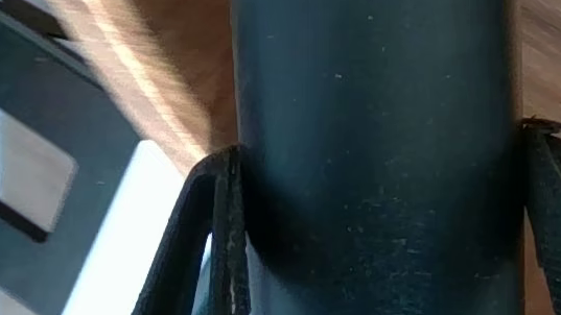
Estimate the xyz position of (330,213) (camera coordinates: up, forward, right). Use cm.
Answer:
(-0.8, 10.2, 0.7)

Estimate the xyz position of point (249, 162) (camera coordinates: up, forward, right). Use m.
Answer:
(-0.001, 0.111, -0.005)

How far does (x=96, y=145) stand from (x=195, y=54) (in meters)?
0.181

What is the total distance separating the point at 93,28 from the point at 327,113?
0.081 meters

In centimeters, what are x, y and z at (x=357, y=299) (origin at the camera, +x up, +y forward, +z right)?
(-2.2, 10.3, 1.2)

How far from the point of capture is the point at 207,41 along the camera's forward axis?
169 mm

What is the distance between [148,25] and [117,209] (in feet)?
0.660

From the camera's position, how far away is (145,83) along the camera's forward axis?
0.161 meters

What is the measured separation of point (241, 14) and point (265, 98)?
0.014 m

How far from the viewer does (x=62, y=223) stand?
36.4 centimetres

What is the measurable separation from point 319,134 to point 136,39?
7.4 cm

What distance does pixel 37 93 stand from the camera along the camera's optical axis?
0.332 metres

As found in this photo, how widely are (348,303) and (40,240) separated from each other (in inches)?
12.10

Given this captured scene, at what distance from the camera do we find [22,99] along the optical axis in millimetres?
338

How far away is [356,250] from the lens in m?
0.102

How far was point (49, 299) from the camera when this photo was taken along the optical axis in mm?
386

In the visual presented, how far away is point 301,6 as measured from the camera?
0.324 feet

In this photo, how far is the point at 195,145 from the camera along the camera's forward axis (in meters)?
0.164
